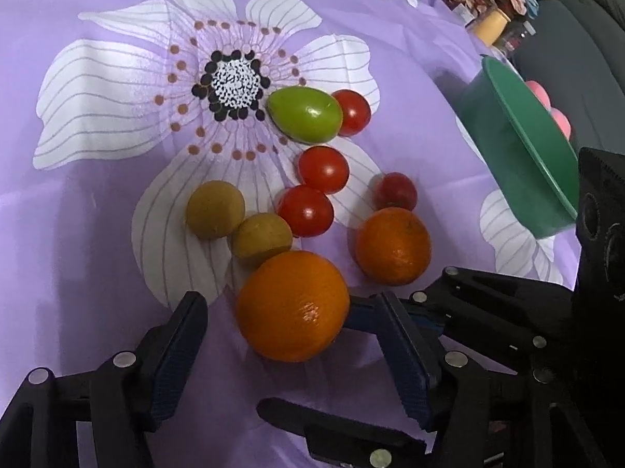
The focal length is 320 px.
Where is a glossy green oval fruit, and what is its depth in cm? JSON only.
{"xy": [307, 114], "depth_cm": 17.7}
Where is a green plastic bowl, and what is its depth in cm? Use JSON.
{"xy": [528, 156], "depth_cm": 19.5}
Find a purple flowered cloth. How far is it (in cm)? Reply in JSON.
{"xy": [70, 76], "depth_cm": 11.6}
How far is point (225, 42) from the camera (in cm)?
17.4
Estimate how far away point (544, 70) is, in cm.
58.7
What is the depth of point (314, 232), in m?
0.156
